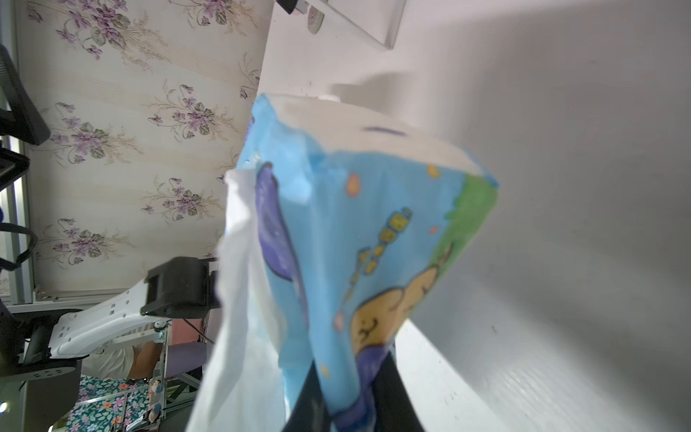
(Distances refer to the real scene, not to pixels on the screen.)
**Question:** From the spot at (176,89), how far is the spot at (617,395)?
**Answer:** 29.4 in

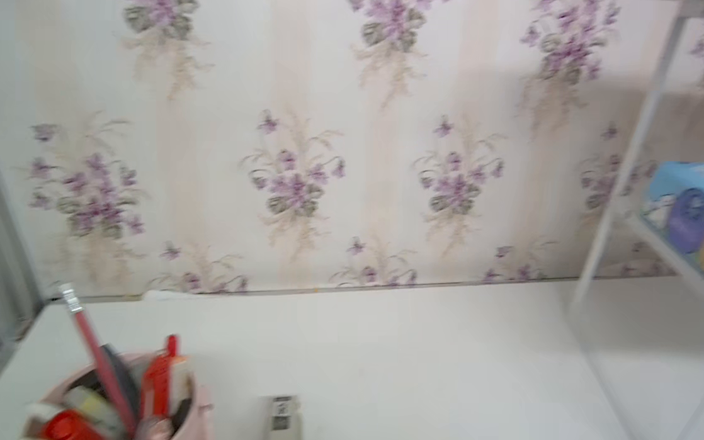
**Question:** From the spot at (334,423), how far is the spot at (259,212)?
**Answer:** 9.9 in

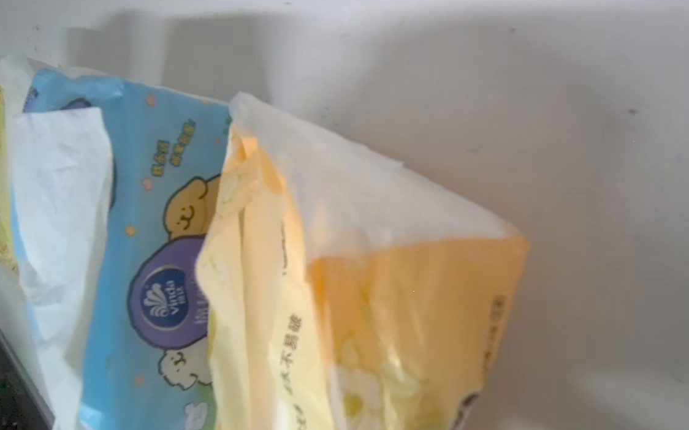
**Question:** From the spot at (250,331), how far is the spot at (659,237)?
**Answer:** 4.3 in

